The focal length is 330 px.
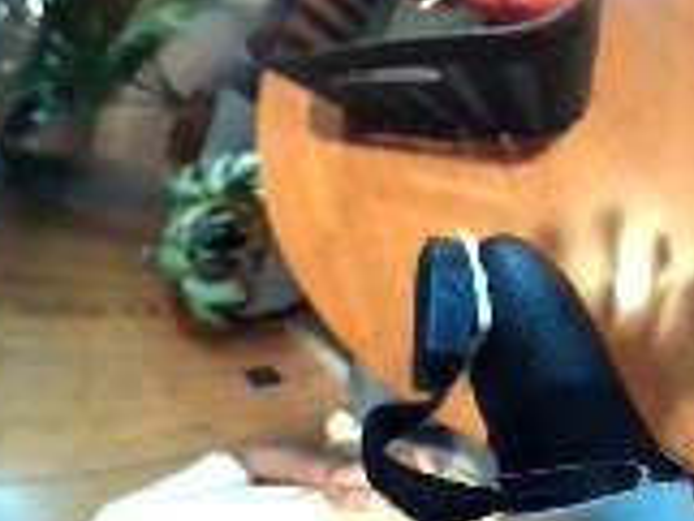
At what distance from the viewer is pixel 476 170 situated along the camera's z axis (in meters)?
0.26

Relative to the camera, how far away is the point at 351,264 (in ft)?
1.06

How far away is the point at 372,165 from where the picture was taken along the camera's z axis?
1.032ft

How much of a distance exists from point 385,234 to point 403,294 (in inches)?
2.22

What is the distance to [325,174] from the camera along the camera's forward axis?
34.7cm

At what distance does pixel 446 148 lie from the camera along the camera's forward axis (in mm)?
274

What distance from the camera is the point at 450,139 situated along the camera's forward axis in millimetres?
273

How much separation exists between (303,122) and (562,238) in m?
0.29

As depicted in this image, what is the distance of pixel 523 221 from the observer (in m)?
0.23

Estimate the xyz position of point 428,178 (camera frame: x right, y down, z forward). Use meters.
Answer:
(0.071, -0.070, 0.281)

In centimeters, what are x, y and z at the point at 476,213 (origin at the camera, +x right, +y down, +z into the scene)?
(10.3, -3.6, 25.6)

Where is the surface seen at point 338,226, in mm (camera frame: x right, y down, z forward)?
(-8, -35, 333)

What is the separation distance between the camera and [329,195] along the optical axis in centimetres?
34.2

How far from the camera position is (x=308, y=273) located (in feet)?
1.15
